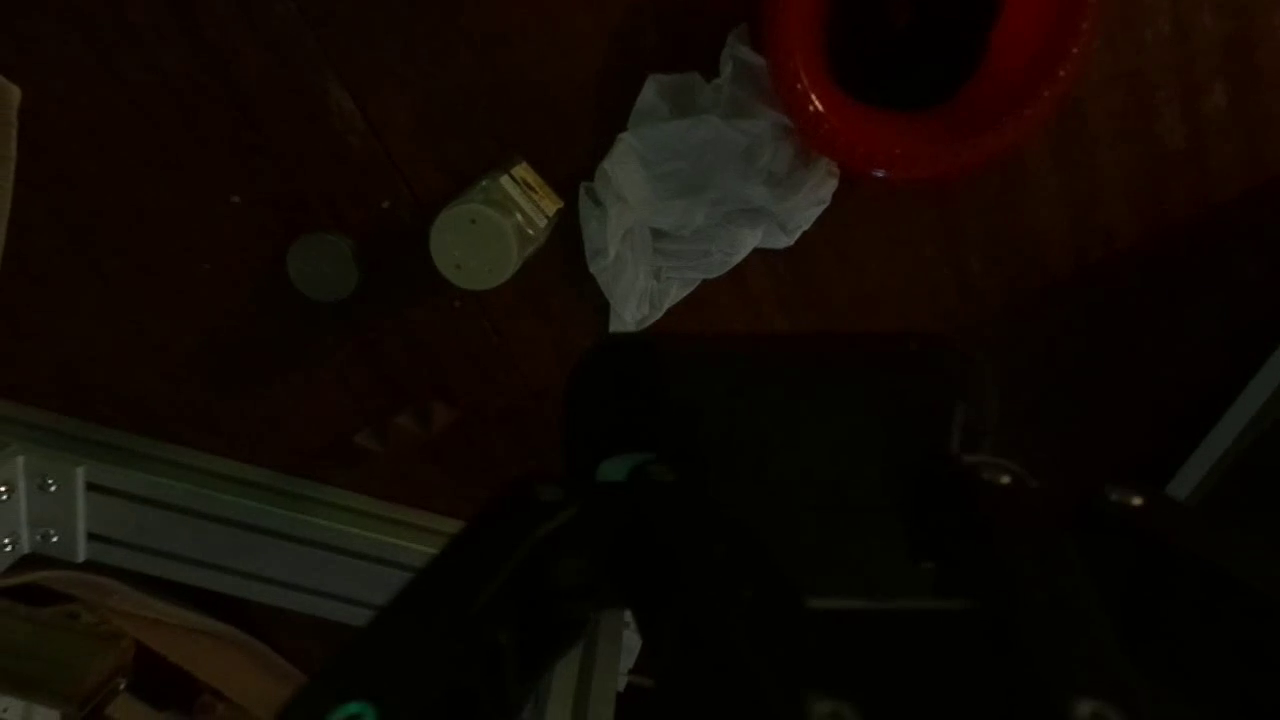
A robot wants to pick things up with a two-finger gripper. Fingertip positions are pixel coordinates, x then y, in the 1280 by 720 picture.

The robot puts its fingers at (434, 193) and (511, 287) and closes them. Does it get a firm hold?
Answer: Yes

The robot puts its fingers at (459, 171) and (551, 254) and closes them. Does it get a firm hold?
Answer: Yes

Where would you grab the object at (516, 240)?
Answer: [[441, 182], [540, 274]]

